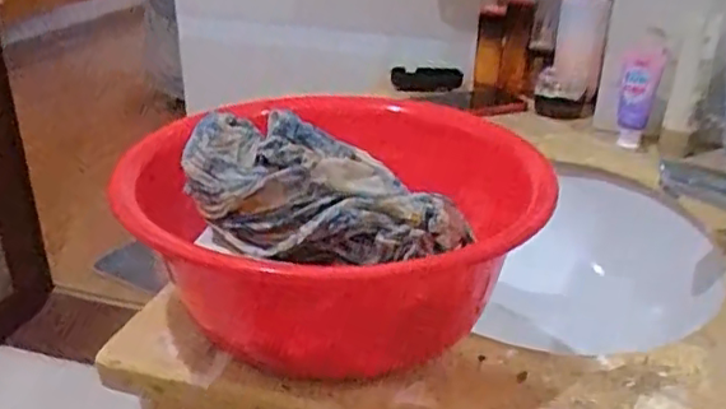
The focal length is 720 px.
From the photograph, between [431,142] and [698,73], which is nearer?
[431,142]

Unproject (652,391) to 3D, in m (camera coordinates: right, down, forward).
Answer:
(0.201, 0.130, 0.493)

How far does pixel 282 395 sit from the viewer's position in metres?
0.488

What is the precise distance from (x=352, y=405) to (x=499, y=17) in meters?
0.718

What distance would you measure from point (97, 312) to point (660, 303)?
1.726 metres

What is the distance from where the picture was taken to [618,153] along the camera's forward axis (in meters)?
0.850

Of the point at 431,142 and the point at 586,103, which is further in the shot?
the point at 586,103

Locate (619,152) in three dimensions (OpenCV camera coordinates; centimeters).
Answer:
(30.6, -6.2, 85.2)

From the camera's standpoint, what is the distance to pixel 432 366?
0.518 m

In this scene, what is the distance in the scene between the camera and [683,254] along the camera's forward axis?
2.477 feet

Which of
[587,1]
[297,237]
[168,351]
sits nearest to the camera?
[297,237]

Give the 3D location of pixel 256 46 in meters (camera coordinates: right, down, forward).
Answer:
(-0.182, -0.270, 1.237)

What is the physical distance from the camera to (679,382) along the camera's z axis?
0.499 m

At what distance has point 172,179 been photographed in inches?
22.14

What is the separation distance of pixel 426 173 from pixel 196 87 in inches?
30.38

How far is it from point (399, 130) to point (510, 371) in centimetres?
26.5

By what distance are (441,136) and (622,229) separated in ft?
0.836

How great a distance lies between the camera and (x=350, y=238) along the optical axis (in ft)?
1.567

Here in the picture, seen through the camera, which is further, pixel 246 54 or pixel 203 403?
pixel 246 54

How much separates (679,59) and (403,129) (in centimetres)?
35.6

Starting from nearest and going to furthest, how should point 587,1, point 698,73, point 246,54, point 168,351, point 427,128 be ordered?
point 168,351 < point 427,128 < point 698,73 < point 587,1 < point 246,54

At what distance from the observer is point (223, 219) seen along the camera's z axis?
506 mm

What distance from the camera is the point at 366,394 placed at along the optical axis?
1.620ft
